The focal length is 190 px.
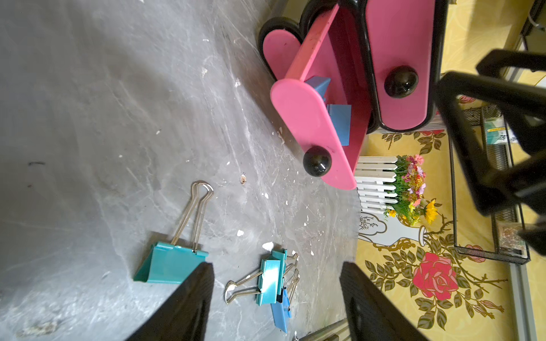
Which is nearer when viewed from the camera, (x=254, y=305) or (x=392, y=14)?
(x=392, y=14)

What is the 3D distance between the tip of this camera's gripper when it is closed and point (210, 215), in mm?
115

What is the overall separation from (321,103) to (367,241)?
75.1cm

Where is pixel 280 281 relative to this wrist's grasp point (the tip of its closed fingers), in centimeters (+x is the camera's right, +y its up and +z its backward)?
(0.9, -9.9, -16.6)

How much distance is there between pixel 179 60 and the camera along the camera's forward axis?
0.538ft

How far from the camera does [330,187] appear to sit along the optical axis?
465 mm

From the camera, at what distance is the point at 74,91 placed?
113 mm

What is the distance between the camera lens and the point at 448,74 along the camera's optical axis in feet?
0.38

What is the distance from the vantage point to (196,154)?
7.00 inches

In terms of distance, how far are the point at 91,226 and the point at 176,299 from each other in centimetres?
9.3

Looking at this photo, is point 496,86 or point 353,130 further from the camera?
point 353,130

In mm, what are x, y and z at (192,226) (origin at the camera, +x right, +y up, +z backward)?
(-75, -53, -176)

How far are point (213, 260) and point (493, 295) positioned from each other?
0.80 metres

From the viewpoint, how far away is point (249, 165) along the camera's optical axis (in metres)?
0.24

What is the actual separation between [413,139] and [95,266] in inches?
39.52

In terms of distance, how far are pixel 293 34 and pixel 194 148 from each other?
15.6 centimetres

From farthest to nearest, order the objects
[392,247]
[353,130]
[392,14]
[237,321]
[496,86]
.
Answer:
[392,247] → [353,130] → [237,321] → [392,14] → [496,86]

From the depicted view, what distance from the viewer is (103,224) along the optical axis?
0.12 meters

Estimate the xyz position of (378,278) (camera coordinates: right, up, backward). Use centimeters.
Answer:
(37.5, -38.0, -68.0)

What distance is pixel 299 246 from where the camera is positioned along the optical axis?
34.2cm

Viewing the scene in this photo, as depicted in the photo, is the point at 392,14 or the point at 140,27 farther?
the point at 392,14

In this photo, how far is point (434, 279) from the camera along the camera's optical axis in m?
0.60

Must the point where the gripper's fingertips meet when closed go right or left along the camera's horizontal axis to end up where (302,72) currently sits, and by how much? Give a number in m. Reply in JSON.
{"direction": "right", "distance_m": 0.022}

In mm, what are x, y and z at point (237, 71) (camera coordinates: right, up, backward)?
(-42, 101, -217)

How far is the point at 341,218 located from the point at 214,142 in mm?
460

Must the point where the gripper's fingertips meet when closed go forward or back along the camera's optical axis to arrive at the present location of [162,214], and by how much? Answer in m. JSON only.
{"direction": "forward", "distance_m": 0.059}

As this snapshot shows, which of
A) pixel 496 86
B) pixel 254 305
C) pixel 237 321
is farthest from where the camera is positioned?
pixel 254 305
